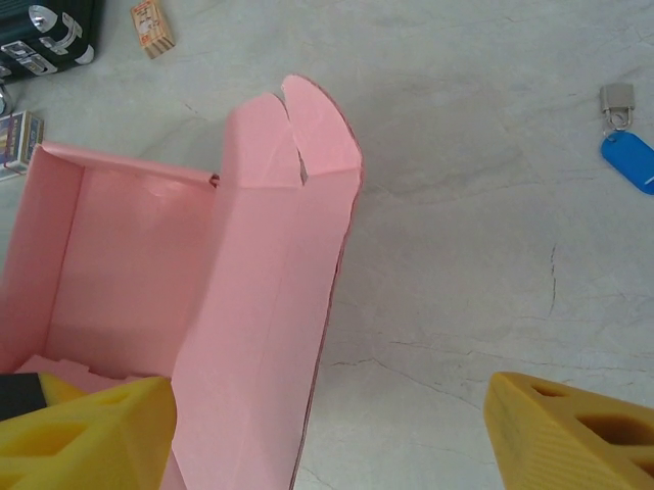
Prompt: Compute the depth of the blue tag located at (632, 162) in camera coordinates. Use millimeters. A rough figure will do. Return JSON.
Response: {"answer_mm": 251}

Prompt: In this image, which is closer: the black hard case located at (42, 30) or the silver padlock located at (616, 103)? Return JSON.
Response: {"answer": "silver padlock"}

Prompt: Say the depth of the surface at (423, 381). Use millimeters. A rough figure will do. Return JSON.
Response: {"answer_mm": 253}

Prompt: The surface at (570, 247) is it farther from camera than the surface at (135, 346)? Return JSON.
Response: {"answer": false}

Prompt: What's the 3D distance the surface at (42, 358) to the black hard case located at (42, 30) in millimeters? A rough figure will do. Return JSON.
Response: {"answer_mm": 296}

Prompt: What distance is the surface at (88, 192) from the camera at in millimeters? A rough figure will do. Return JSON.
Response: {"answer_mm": 287}

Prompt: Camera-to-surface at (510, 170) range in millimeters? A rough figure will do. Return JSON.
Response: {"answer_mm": 274}

